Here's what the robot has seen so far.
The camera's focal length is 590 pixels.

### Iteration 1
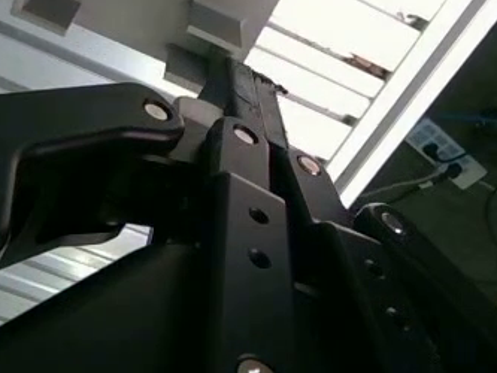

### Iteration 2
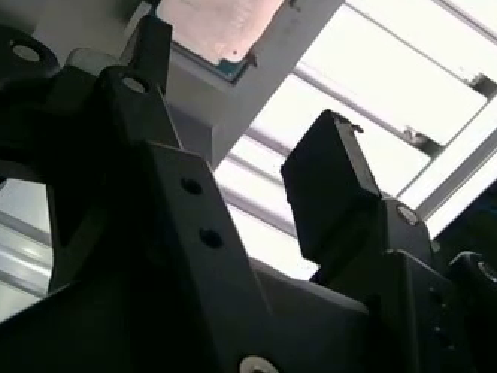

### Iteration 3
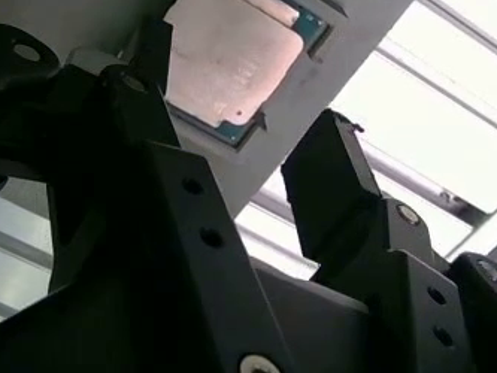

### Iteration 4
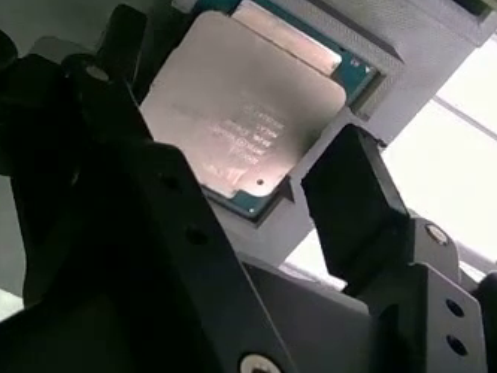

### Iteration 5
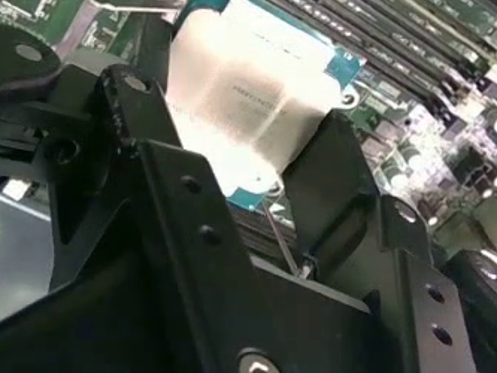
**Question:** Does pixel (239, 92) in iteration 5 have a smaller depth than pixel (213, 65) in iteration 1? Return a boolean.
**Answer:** true

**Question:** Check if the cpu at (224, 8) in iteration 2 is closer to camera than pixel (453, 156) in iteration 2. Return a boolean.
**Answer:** true

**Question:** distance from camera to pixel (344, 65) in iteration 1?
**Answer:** 15.2 inches

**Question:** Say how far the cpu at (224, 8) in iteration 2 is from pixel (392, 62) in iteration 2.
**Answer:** 3.5 inches

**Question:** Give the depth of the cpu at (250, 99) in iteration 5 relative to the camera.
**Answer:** 5.6 inches

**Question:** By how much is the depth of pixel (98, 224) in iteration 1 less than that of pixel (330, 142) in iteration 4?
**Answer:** 2.2 inches

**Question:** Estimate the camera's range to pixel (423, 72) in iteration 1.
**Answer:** 15.4 inches

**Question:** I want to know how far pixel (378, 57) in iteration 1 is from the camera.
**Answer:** 15.1 inches

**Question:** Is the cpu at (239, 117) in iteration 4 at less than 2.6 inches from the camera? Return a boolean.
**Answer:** false

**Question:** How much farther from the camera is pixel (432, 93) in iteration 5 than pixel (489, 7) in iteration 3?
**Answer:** 2.3 inches

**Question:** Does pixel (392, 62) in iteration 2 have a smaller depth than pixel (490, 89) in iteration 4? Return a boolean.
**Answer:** false

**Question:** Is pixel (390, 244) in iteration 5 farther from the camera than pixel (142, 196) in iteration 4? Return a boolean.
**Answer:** true

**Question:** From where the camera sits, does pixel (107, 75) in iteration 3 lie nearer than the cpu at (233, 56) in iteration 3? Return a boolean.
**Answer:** true

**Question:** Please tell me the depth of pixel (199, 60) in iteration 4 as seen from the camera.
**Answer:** 5.4 inches

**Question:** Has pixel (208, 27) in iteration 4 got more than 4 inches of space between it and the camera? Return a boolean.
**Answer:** true

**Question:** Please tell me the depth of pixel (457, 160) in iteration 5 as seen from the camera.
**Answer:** 11.6 inches

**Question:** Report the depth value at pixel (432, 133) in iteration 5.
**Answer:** 11.1 inches

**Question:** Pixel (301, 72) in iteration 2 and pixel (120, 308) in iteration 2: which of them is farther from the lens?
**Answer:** pixel (301, 72) in iteration 2

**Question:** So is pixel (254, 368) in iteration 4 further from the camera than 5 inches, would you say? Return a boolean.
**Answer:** false

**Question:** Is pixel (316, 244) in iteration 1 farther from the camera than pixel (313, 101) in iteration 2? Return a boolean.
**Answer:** false

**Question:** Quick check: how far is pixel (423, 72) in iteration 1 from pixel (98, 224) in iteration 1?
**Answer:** 12.9 inches

